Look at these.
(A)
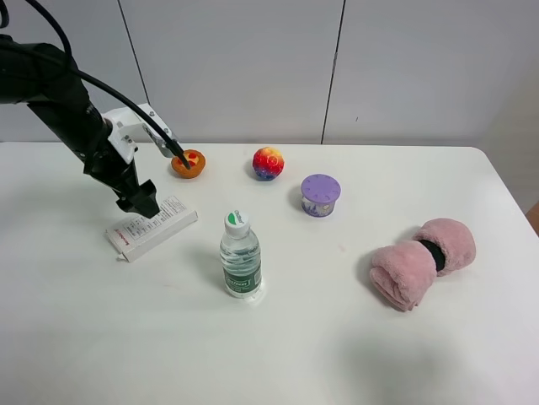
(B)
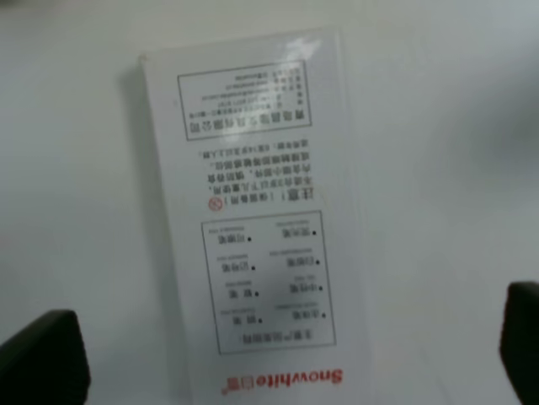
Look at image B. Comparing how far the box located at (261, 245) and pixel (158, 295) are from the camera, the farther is pixel (158, 295).
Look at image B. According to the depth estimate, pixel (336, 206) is 19.7 cm from the camera.
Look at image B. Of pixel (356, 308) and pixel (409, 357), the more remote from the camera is pixel (409, 357).
